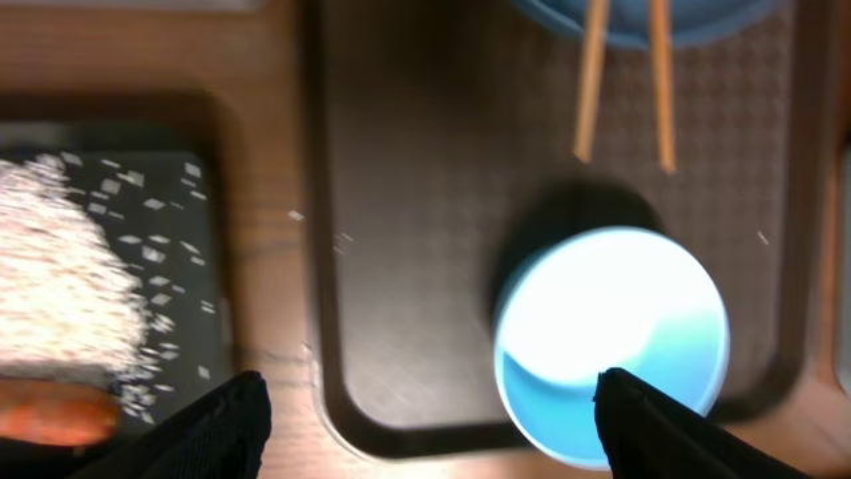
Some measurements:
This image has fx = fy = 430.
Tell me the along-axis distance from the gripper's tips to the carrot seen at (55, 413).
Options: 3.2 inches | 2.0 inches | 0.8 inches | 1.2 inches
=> 3.2 inches
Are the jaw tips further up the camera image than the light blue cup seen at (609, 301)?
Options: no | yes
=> no
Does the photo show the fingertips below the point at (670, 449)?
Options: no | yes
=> no
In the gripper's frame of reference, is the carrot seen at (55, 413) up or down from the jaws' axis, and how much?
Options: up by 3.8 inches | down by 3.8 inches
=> down by 3.8 inches
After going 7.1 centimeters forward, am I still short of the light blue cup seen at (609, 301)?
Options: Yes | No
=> Yes
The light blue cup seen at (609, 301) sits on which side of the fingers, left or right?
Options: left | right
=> right
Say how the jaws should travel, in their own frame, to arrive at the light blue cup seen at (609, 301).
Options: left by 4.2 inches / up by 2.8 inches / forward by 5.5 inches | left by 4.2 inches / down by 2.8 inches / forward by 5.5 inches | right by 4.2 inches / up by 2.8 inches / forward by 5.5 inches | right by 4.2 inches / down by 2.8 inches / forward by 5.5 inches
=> right by 4.2 inches / down by 2.8 inches / forward by 5.5 inches
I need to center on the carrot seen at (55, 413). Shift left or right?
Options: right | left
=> left
